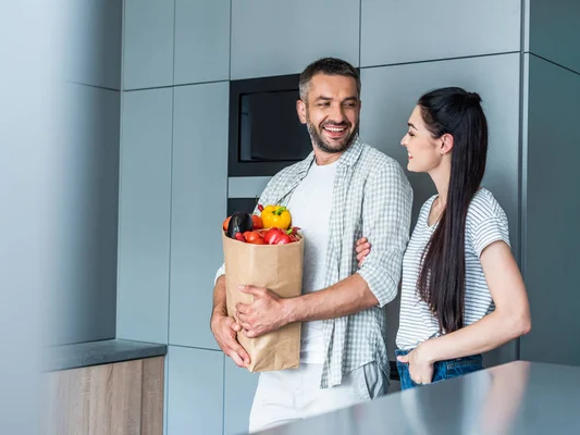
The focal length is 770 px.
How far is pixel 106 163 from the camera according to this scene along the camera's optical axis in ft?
11.1

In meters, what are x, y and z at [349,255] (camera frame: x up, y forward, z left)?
(-0.10, 2.07, -0.16)

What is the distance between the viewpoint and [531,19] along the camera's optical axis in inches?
93.4

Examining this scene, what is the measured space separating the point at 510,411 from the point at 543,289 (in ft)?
5.67

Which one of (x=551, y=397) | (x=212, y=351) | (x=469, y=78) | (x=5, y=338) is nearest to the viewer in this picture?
(x=5, y=338)

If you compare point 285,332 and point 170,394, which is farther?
point 170,394

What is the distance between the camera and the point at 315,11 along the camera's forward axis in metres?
2.83

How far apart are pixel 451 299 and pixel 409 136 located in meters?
0.43

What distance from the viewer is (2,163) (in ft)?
0.67

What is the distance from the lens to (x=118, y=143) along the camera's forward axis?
343 centimetres

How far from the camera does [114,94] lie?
11.2 ft

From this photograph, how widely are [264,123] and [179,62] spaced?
1.82 ft

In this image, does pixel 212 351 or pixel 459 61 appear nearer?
pixel 459 61

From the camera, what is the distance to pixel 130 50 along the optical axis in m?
3.41

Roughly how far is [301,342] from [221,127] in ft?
4.16

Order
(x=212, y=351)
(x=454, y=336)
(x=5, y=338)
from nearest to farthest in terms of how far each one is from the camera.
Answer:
(x=5, y=338) → (x=454, y=336) → (x=212, y=351)

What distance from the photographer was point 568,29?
2.65m

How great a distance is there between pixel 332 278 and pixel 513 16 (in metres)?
1.02

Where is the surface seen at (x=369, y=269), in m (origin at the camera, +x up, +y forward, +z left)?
(-0.13, 1.99, -0.21)

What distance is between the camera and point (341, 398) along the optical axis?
205cm

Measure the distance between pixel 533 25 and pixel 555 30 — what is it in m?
0.19

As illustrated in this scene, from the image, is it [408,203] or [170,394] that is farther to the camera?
[170,394]

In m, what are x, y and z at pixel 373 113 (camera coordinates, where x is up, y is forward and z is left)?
(0.36, 2.67, -0.29)
